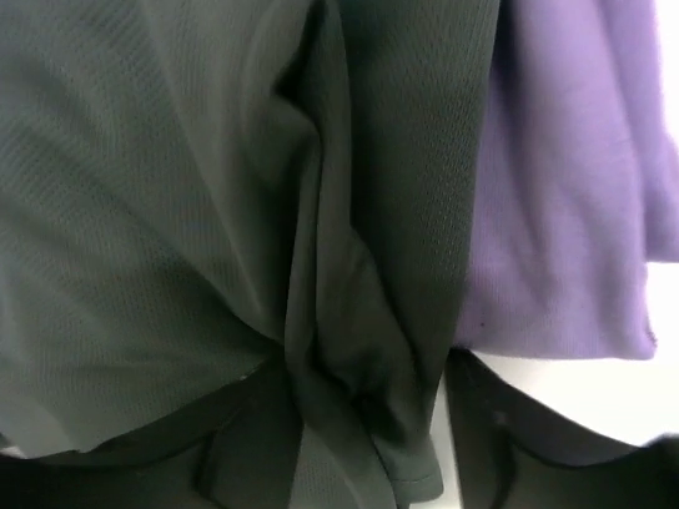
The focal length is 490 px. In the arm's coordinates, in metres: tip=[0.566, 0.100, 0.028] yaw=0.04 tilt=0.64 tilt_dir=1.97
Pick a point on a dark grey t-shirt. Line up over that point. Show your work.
Dark grey t-shirt: pixel (362, 369)
Going straight down, the gripper lands at: (374, 355)
Gap right in the picture ≈ 0.004 m
Gap up in the picture ≈ 0.006 m, ignoring height (the point only appears below the landing spot because of the viewpoint)
Picture right, in the arm's axes = (cos(yaw), sin(yaw)) = (cos(0.04), sin(0.04)) = (0.999, 0.040)
Picture up, in the arm's axes = (-sin(yaw), cos(yaw)) = (-0.040, 0.999)
Move = gap right × picture right + gap up × picture up = 0.004 × (0.999, 0.040) + 0.006 × (-0.040, 0.999) = (0.004, 0.006) m
Goal = tip + move = (0.566, 0.100) + (0.004, 0.006) = (0.570, 0.106) m
Distance to move = √(0.004² + 0.006²) = 0.007 m
Lined up before moving (within 0.02 m)? 0.007 < 0.02, so yes
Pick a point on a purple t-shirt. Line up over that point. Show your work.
Purple t-shirt: pixel (574, 220)
Going straight down, the gripper lands at: (374, 355)
Gap right in the picture ≈ 0.053 m
Gap up in the picture ≈ 0.045 m
Picture right, in the arm's axes = (cos(yaw), sin(yaw)) = (cos(0.04), sin(0.04)) = (0.999, 0.040)
Picture up, in the arm's axes = (-sin(yaw), cos(yaw)) = (-0.040, 0.999)
Move = gap right × picture right + gap up × picture up = 0.053 × (0.999, 0.040) + 0.045 × (-0.040, 0.999) = (0.051, 0.047) m
Goal = tip + move = (0.566, 0.100) + (0.051, 0.047) = (0.617, 0.147) m
Distance to move = √(0.051² + 0.047²) = 0.069 m
Lined up before moving (within 0.02 m)? 0.069 ≥ 0.02, so no
